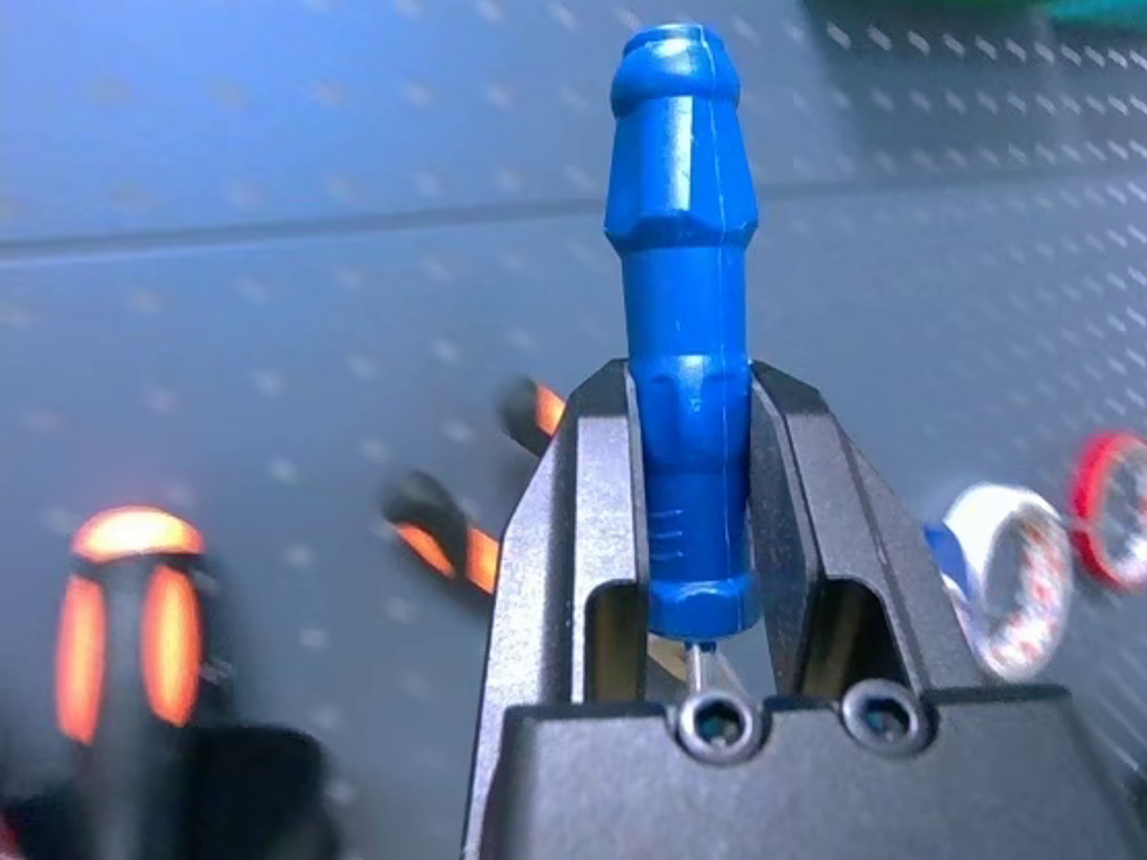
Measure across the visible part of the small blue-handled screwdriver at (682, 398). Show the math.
Physical size ≈ 8.9 cm
Edges: (682, 25), (682, 639)
Size in the image = 639 − 25 = 614 px
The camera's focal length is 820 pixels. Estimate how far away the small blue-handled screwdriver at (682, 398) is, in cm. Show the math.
Depth = focal length × physical size / size in the image = 820 × 8.9 / 614 = 11.9 cm
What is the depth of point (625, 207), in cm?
12.0
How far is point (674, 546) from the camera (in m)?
0.117
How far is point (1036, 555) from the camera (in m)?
0.385
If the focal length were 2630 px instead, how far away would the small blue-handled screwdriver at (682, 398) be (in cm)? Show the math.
Depth = focal length × physical size / size in the image = 2630 × 8.9 / 614 = 38.1 cm
